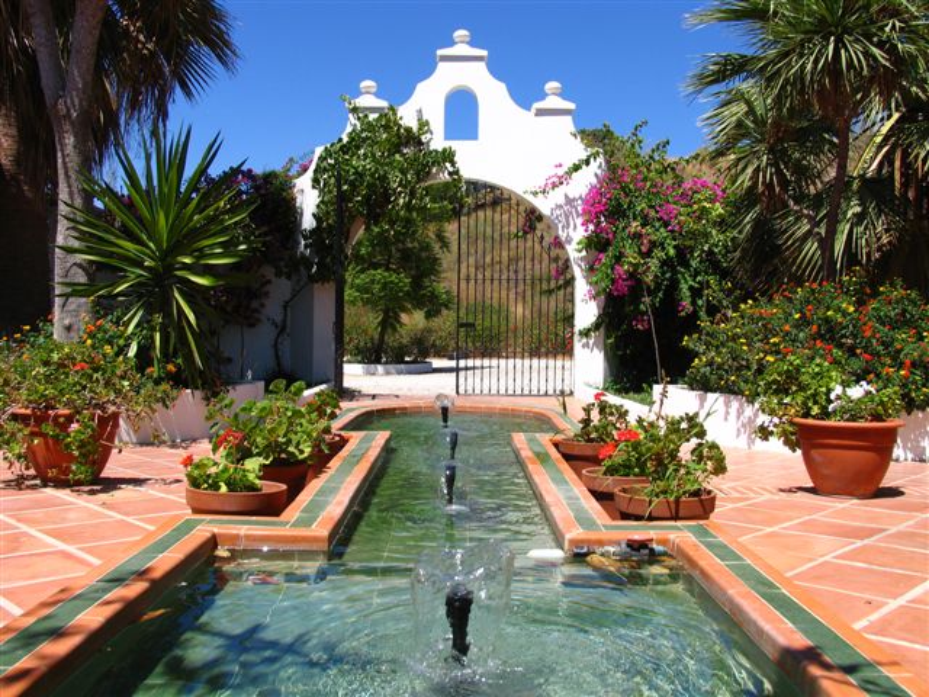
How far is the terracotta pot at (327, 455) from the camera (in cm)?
661.7
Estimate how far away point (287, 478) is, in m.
5.391
